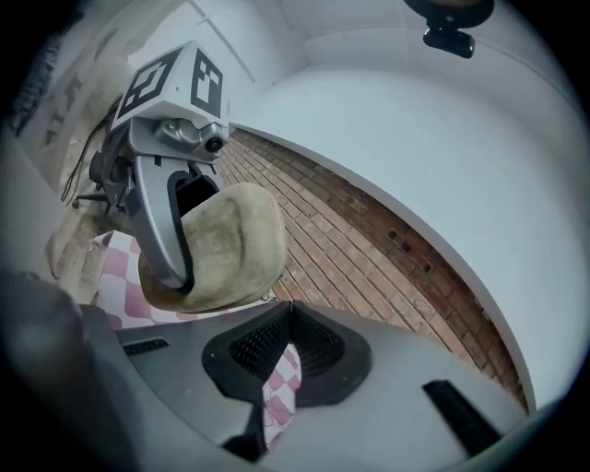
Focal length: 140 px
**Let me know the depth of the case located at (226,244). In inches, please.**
About 3.7 inches.

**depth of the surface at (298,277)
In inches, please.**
Around 23.9 inches.

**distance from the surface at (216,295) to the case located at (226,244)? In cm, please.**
~4.4 centimeters

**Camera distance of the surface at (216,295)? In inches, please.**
Roughly 3.9 inches.

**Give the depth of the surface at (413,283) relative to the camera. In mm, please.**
Maybe 415 millimeters.

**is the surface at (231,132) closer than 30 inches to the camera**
nope

